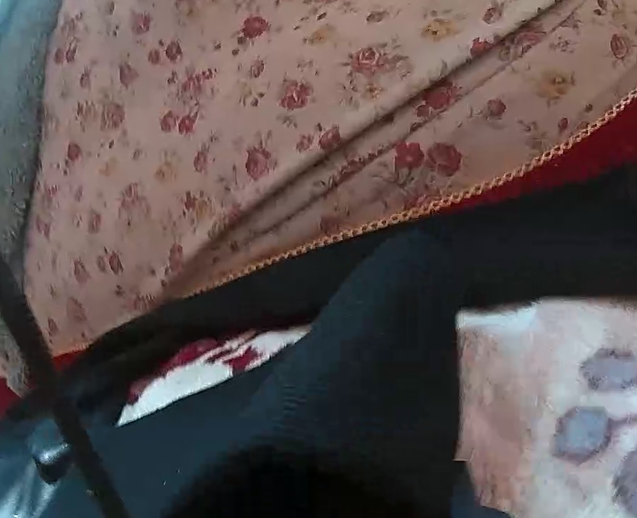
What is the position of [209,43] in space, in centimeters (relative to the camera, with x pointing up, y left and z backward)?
(21.8, 11.4, -38.6)

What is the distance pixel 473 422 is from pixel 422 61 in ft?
0.86

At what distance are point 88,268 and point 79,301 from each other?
4.9 cm

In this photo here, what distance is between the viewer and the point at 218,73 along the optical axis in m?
0.38

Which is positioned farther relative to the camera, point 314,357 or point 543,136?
point 543,136

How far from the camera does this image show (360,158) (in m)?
0.32

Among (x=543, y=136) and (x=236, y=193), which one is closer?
(x=543, y=136)

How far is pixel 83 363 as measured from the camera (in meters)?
0.38

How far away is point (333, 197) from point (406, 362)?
24.8 cm

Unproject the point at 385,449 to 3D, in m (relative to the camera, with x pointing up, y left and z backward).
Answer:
(-0.037, -0.013, -0.079)

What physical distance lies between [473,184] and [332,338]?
0.789ft

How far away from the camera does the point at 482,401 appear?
139 mm

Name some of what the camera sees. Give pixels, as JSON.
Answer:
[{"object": "black cable", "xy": [10, 301]}]

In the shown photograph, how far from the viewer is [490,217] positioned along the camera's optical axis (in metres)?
0.24

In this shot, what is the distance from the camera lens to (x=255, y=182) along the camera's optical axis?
350mm

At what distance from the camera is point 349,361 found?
9.1 centimetres

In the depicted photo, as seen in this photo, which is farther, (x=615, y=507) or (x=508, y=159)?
(x=508, y=159)

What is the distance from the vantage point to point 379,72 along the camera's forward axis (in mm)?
309
